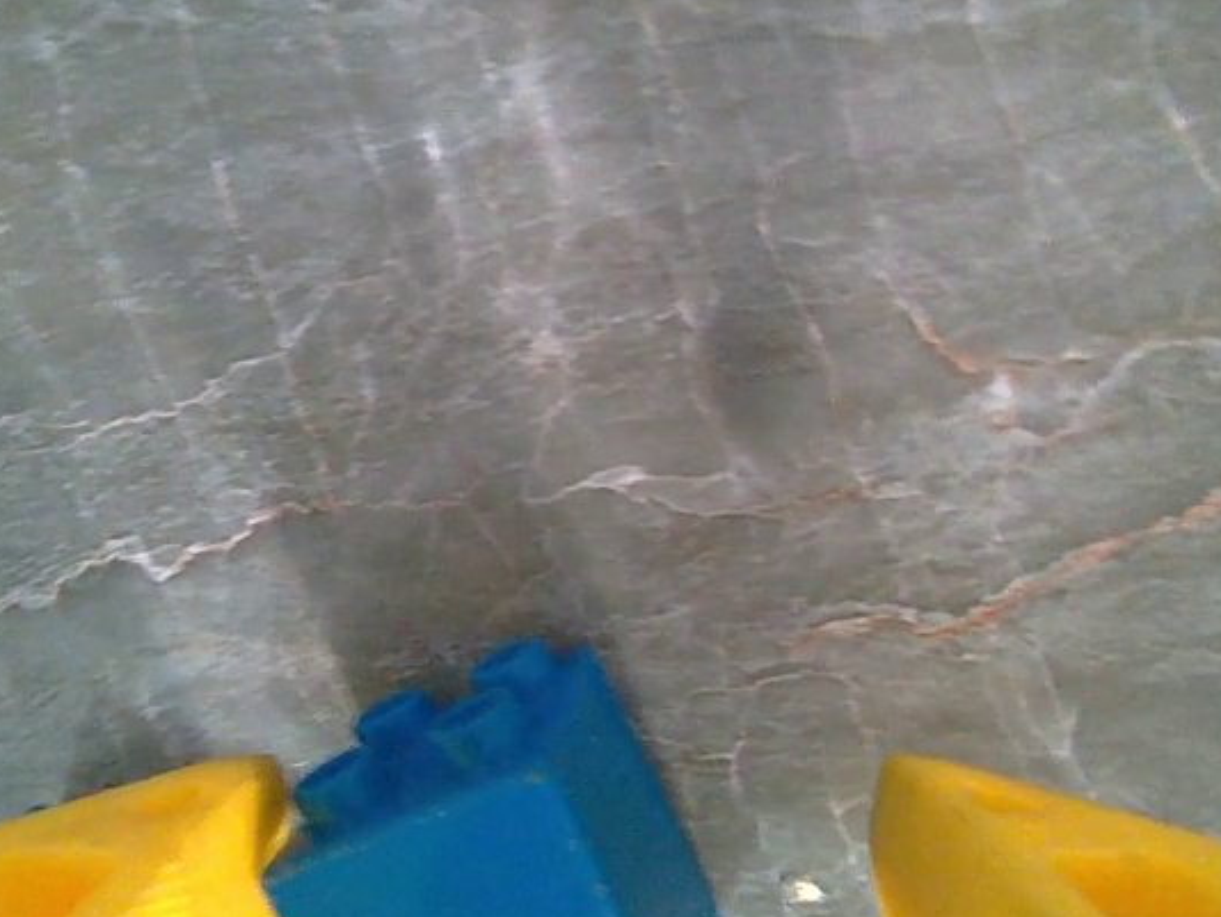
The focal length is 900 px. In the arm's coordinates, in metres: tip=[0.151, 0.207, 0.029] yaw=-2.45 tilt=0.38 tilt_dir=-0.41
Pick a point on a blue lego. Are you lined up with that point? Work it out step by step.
Blue lego: at (492, 886)
Spot straight below the gripper: (582, 799)
Gap right in the image ≈ -0.005 m
Gap up in the image ≈ -0.001 m
Image right, in the arm's axes = (cos(yaw), sin(yaw)) = (cos(-2.45), sin(-2.45)) = (-0.770, -0.638)
Image up, in the arm's axes = (-sin(yaw), cos(yaw)) = (0.638, -0.770)
Move = gap right × image right + gap up × image up = -0.005 × (-0.770, -0.638) + (-0.001) × (0.638, -0.770) = (0.003, 0.004) m
New position = tip + move = (0.151, 0.207) + (0.003, 0.004) = (0.154, 0.211) m
Length of the move = √(0.003² + 0.004²) = 0.005 m
Lined up (within 0.02 m)? 0.005 < 0.02, so yes
